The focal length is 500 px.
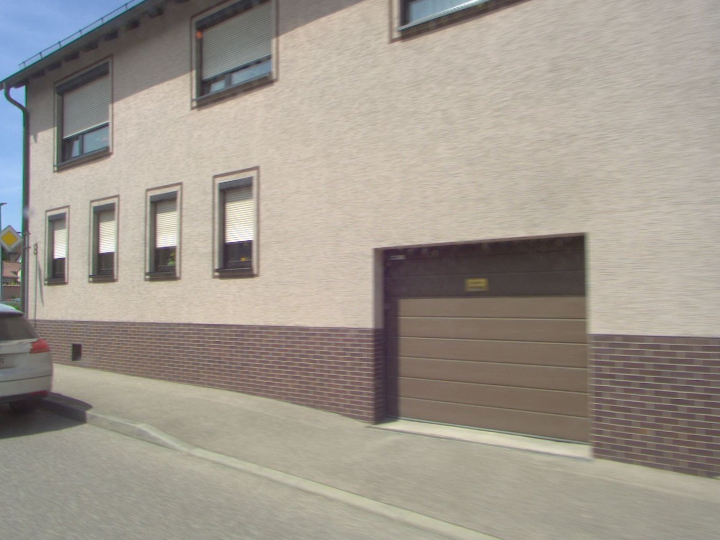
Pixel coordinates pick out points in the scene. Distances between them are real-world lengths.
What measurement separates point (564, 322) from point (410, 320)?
1.83 metres

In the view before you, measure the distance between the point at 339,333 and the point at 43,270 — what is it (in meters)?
7.94

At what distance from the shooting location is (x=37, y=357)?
230 inches

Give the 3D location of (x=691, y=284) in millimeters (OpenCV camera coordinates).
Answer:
(2984, 129, 4631)

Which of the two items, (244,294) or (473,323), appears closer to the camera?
(473,323)

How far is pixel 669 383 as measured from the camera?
183 inches

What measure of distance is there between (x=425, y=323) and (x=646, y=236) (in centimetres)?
257

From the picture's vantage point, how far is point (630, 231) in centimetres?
490

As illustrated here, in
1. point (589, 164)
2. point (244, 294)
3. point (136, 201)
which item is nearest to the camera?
point (589, 164)

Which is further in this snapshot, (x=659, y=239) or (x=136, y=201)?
(x=136, y=201)

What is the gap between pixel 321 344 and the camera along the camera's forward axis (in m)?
6.68

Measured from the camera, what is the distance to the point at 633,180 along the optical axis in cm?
492

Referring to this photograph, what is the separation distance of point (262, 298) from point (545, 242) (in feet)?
12.9

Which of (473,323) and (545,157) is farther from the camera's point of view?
(473,323)

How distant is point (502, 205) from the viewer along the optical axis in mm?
5557

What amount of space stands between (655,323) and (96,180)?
9.70 meters

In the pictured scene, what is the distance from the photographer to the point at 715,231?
15.0 ft

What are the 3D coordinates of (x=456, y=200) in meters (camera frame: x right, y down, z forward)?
(1.10, -0.77, 5.80)

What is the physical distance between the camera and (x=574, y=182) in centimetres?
520

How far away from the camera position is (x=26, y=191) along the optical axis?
11095mm

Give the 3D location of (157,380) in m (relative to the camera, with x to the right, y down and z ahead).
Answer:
(-3.51, 1.83, 8.36)

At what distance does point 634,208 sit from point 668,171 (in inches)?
16.5

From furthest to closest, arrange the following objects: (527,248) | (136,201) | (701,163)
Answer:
(136,201), (527,248), (701,163)
